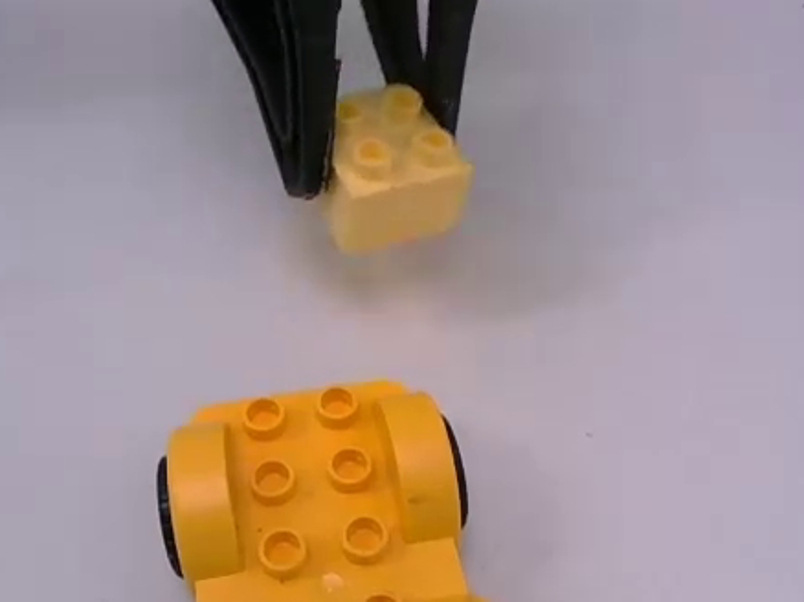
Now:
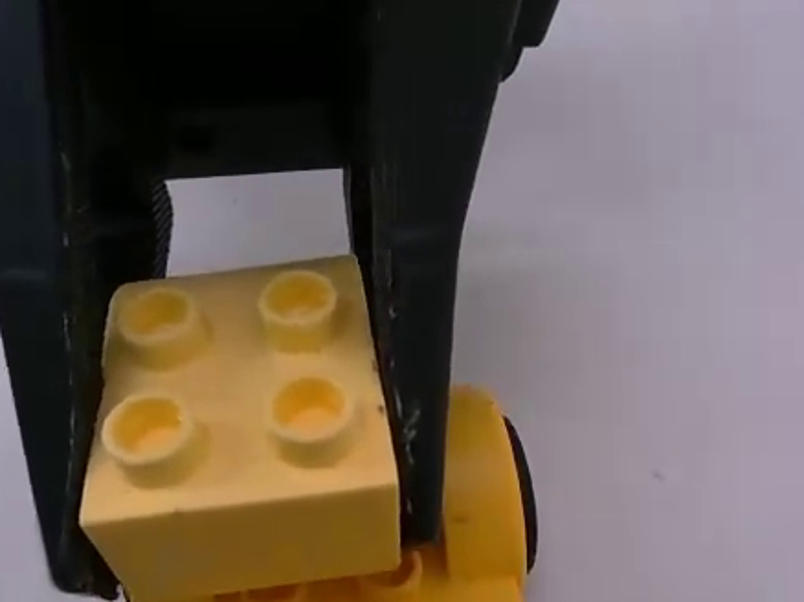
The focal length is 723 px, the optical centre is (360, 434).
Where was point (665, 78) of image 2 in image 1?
[596, 68]
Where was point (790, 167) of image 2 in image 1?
[696, 168]
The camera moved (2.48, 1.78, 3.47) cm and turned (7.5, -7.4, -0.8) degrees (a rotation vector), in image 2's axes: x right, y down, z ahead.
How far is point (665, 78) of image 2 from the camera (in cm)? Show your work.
In image 1: (596, 68)
Lens distortion: small
Without the rotation = (596, 68) rotated by (-7.5, 7.4, 0.8) degrees = (692, 169)
Shift in y = 169 − 78 = 91 px
Pixels from centre = 169 − 434 = -265 px
Depth = (focal length × move down − pixels from centre × move ahead) / shift = (723 × 1.78 − (-265) × 3.47) / 91 = (1286.94 − (-919.55)) / 91 = 2206.49 / 91 = 24.2 cm
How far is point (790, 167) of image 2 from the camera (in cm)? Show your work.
In image 1: (696, 168)
Lens distortion: small
Without the rotation = (696, 168) rotated by (-7.5, 7.4, 0.8) degrees = (804, 262)
Shift in y = 262 − 167 = 95 px
Pixels from centre = 262 − 434 = -172 px
Depth = (focal length × move down − pixels from centre × move ahead) / shift = (723 × 1.78 − (-172) × 3.47) / 95 = (1286.94 − (-596.84)) / 95 = 1883.78 / 95 = 19.8 cm
